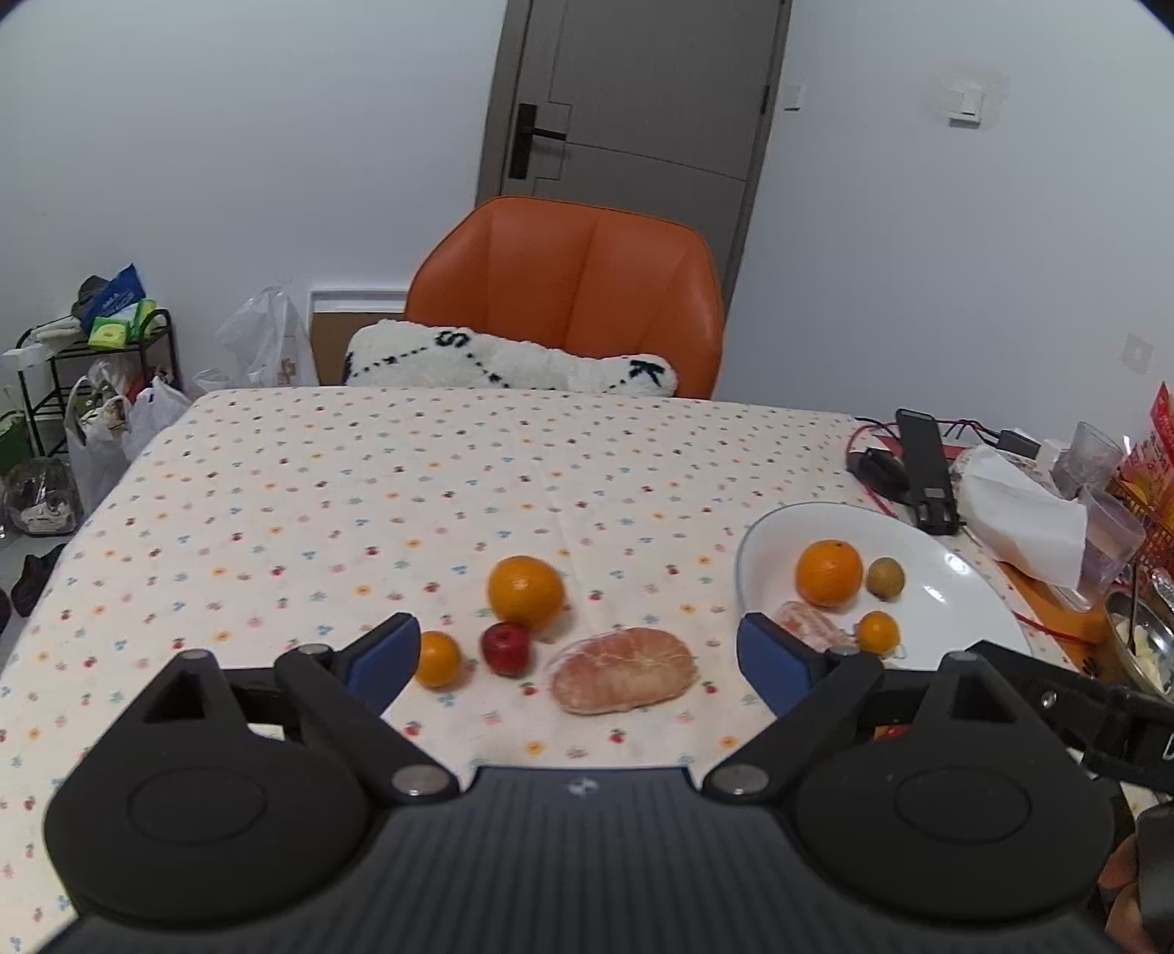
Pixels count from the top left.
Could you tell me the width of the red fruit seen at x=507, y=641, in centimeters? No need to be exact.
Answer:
2 centimeters
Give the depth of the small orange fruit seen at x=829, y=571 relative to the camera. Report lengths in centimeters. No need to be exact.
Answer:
29 centimeters
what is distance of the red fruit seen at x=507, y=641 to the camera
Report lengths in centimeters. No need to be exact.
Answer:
23 centimeters
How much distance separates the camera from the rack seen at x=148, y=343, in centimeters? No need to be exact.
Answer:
120 centimeters
